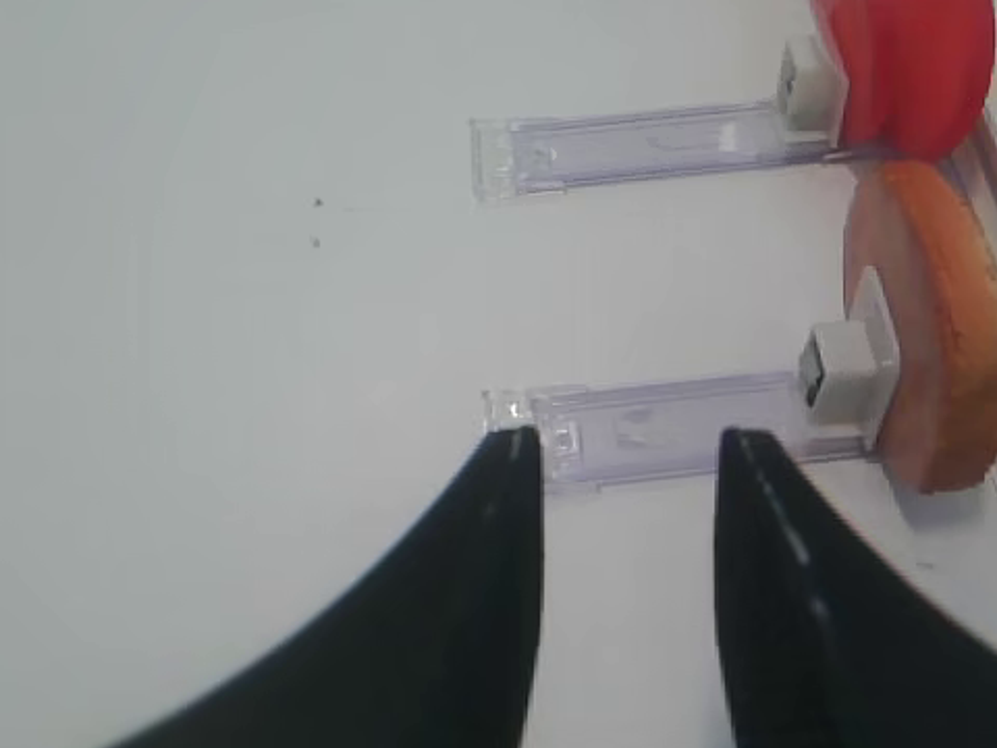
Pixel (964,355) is 3.6 inches above the table.
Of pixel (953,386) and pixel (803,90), pixel (803,90) is lower.
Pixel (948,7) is 2.9 inches above the table.
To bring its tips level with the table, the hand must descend 8.0 inches.
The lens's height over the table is 12.5 inches.
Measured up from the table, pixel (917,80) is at 2.1 inches.
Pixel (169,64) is 0.0 inches above the table.
